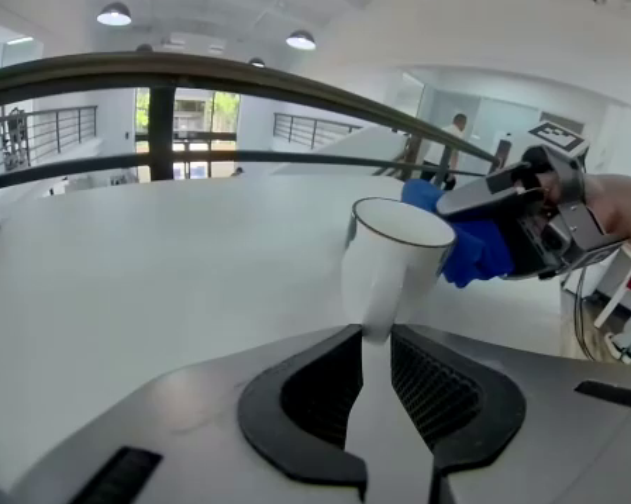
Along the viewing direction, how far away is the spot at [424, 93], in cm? Approximately 362.8cm.
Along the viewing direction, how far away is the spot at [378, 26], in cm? Approximately 260.1cm.
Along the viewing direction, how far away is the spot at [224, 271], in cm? Approximately 24.4cm.
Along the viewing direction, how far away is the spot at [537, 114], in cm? Approximately 213.7cm.
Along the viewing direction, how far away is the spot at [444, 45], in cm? Approximately 194.3cm.
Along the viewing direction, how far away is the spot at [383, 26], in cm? Approximately 252.0cm.
